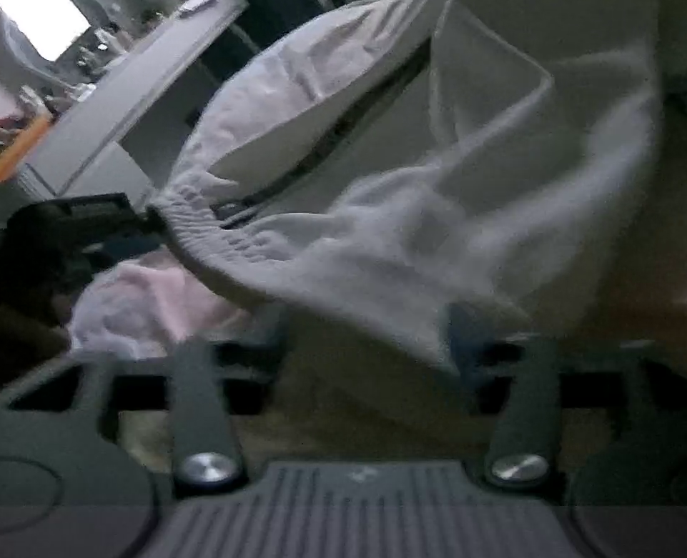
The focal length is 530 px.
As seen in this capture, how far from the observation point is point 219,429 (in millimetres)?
69

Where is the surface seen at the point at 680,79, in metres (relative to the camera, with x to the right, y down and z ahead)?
(0.199, -0.111, 0.252)

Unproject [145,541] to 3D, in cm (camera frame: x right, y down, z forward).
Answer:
(-2.0, 2.8, 4.8)

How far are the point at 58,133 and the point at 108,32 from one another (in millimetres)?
698

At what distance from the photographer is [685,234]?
0.210m

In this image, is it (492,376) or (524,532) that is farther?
(492,376)

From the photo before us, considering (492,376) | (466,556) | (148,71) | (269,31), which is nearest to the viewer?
(466,556)

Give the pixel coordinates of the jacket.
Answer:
[500, 118]

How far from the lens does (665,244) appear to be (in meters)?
0.214

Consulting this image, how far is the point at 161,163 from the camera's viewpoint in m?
1.947

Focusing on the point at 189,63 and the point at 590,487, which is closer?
the point at 590,487

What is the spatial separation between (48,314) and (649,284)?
35.6 centimetres

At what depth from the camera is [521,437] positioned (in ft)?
0.216

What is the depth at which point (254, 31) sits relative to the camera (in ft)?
6.197

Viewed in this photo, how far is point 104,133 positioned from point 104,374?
4.922 ft

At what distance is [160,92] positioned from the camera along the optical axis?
152.0 centimetres

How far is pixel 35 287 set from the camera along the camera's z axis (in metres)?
0.313

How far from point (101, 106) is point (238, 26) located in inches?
30.08
